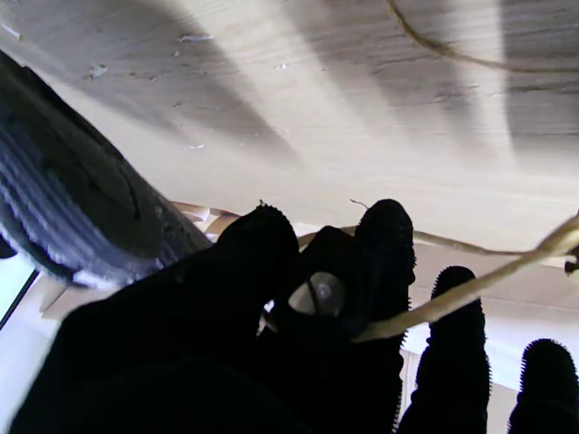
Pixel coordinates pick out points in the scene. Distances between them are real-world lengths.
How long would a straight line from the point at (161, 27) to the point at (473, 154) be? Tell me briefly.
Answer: ~23.5 centimeters
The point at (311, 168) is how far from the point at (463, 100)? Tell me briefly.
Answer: Around 18.1 centimeters.
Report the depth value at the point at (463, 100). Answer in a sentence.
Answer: It's roughly 21.4 centimeters from the lens.
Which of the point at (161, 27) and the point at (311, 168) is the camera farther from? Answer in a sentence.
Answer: The more distant is the point at (311, 168).
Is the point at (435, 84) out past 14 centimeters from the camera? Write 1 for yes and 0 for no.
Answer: 1
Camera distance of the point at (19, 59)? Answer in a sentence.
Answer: It's 39.9 centimeters away.
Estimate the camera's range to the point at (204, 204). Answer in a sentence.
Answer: It's 67.4 centimeters away.
